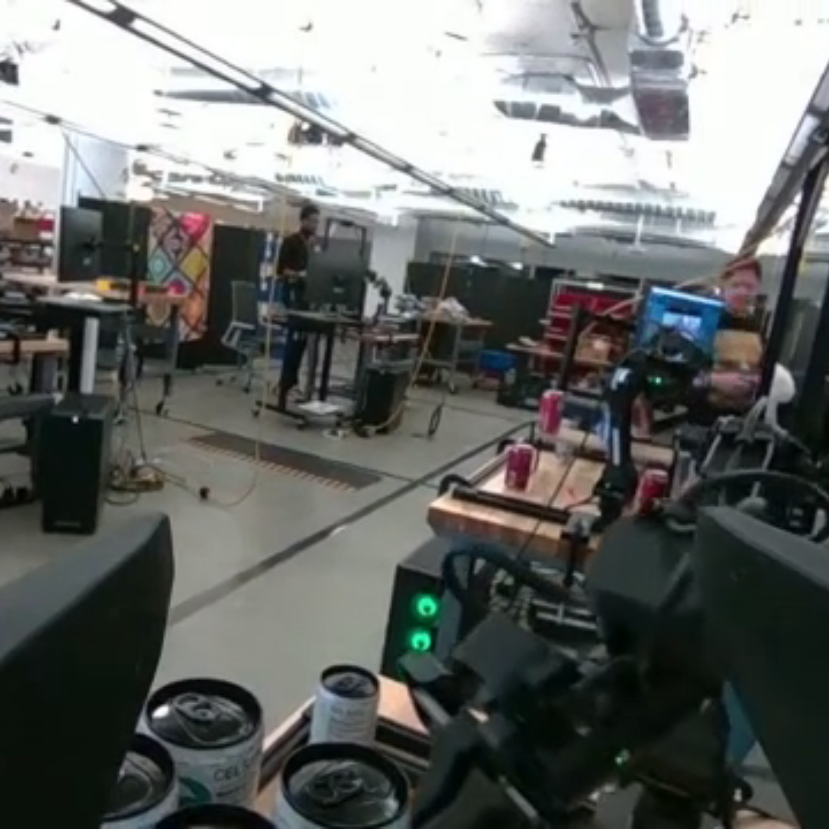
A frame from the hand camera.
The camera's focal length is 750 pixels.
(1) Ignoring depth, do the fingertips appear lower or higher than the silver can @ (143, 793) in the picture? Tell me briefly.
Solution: The fingertips are higher in the picture.
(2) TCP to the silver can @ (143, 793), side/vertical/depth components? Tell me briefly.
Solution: Head 0.095m to the left, 0.178m down and 0.124m forward.
